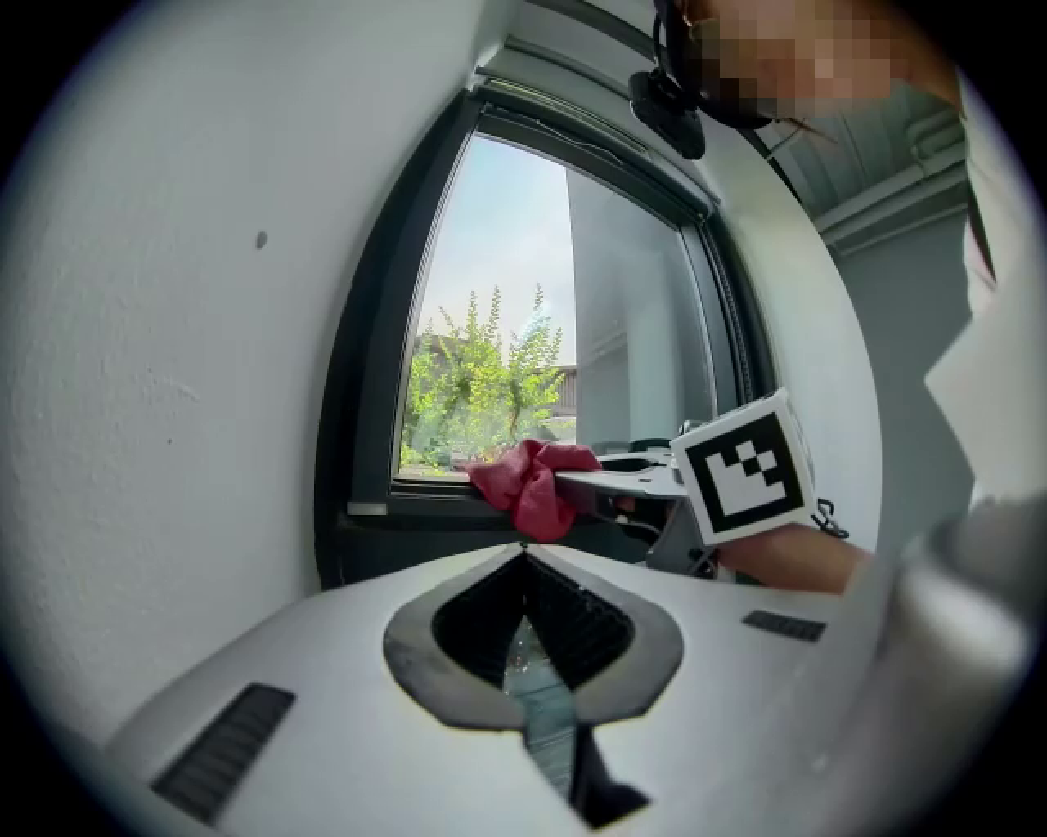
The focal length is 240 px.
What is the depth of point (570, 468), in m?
0.22
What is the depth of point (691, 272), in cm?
55.7
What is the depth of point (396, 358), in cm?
19.3
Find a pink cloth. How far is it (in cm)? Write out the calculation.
Position in the image: (521, 484)
Edges: (507, 509), (567, 445)
Apparent size = sqrt((567 - 507)^2 + (509 - 445)^2) = 88 px
Physical size: about 8.0 cm
Depth = focal length * physical size / apparent size = 240 * 8.0 / 88 = 21.8 cm
